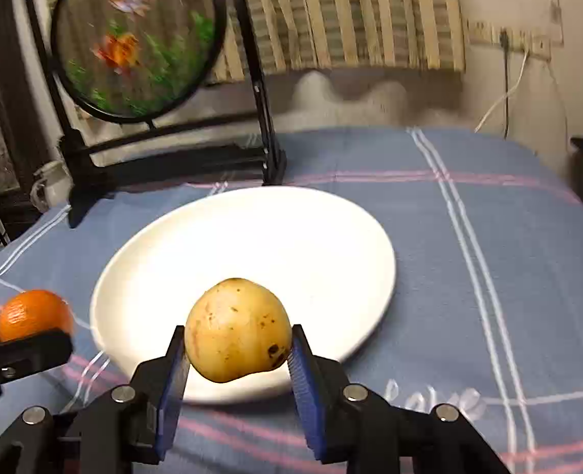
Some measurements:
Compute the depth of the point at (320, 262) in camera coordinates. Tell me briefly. Estimated at 10.9 inches.
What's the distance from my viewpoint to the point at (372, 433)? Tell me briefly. Depth: 2.4 inches.
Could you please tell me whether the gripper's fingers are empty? No, they are not.
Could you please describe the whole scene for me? A black two-fingered gripper holds a round yellow-orange fruit in front of a large white round dish on a blue cloth with pale stripes. Another orange fruit is partly visible at the left edge. Behind the dish are a round item in a black stand and a striped hanging against a light wall.
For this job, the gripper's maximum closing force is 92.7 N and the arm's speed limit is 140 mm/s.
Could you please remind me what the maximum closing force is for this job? 92.7 N
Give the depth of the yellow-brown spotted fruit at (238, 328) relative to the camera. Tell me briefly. Roughly 3.7 inches.
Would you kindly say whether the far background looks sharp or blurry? It looks somewhat blurry.
